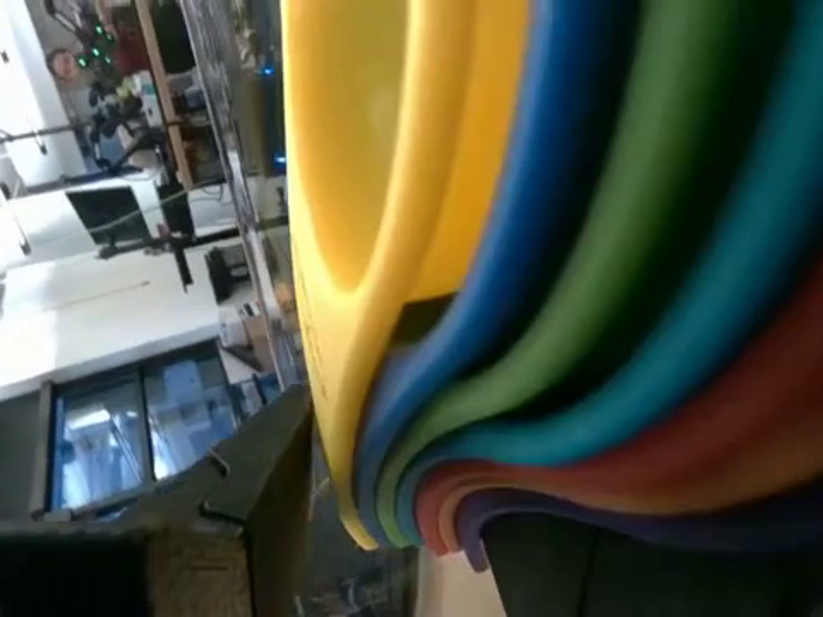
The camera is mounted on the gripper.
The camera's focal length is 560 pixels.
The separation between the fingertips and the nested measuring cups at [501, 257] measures 6.5cm.
